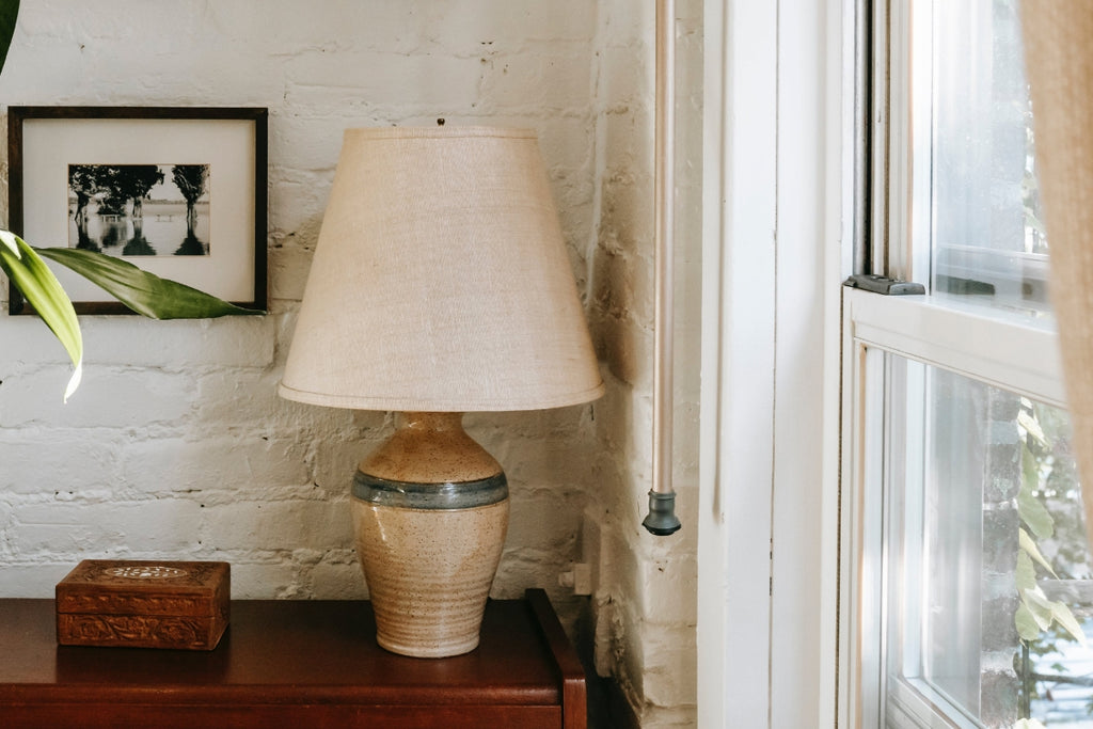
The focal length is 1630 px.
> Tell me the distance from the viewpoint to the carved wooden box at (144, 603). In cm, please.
166.2cm
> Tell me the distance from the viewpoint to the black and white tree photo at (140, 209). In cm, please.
184.0cm
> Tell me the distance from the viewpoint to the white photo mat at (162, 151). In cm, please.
183.4cm
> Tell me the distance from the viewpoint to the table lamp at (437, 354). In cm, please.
154.5cm
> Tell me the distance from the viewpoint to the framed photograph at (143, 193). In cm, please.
183.8cm
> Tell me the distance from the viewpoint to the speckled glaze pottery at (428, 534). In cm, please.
161.8cm
